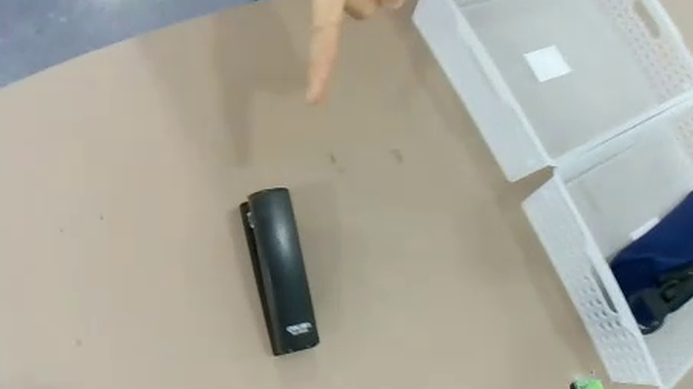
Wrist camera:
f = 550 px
The stapler located at (281, 272), length end to end?
1) 7.0cm 2) 28.4cm 3) 11.2cm 4) 17.8cm
Answer: 3)
distance camera the stapler located at (281, 272)
1) 60.9cm 2) 36.4cm 3) 170.7cm 4) 102.0cm
Answer: 2)
What's the range from the camera to the table located at (90, 229)?
1) 37.0cm 2) 57.6cm
Answer: 1)
